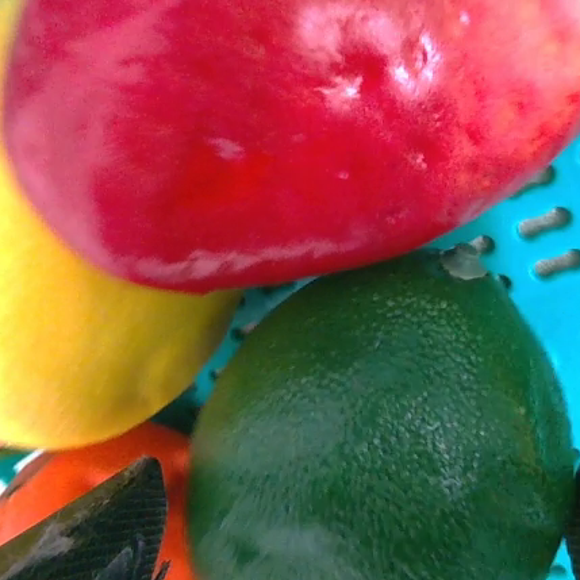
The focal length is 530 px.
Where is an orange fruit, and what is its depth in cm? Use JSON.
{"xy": [70, 483], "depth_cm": 11.6}
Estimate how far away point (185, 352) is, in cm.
9.8
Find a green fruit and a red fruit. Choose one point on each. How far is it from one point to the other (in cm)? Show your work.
Green fruit: at (380, 449), depth ≈ 7.0 cm
Red fruit: at (314, 125), depth ≈ 5.1 cm
Offset across the image ≈ 3.7 cm
Depth offset = 7.0 − 5.1 = 1.9 cm
Straight-line distance = √(offset across the image² + depth offset²) = √(3.7² + 1.9²) = 4.2 cm
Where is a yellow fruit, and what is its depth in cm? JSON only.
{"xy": [57, 327], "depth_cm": 7.3}
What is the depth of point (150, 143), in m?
0.052
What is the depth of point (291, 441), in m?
0.073
